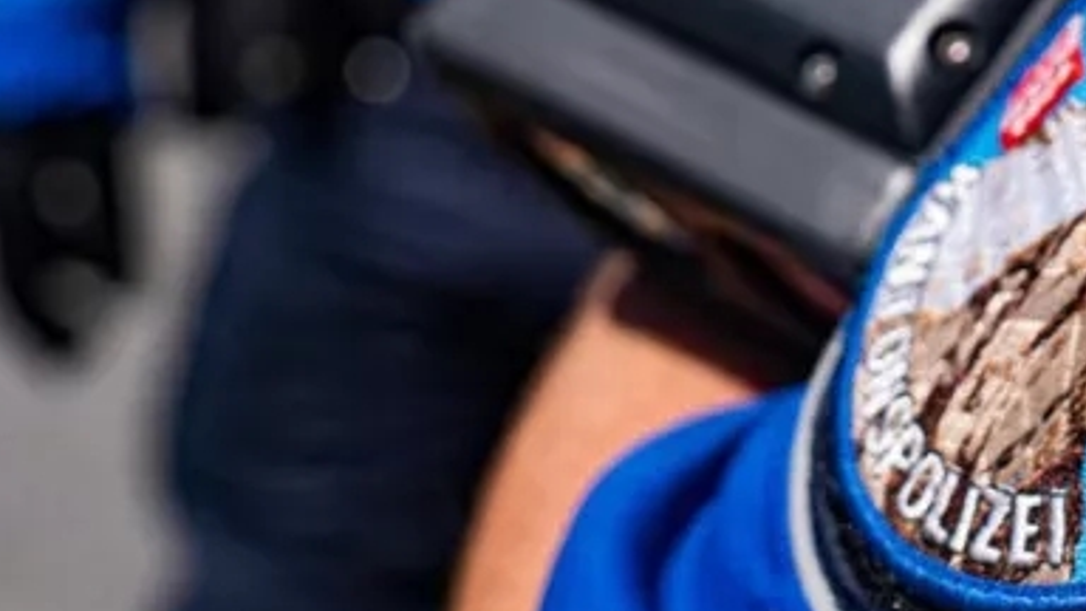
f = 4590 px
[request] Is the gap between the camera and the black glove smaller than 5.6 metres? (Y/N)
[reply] Y.
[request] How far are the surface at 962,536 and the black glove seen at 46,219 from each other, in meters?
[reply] 1.69 metres.
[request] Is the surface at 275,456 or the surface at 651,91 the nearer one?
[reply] The surface at 651,91.
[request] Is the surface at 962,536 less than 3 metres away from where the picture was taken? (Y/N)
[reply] Y.
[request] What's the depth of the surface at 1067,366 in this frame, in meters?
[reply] 1.36 metres.
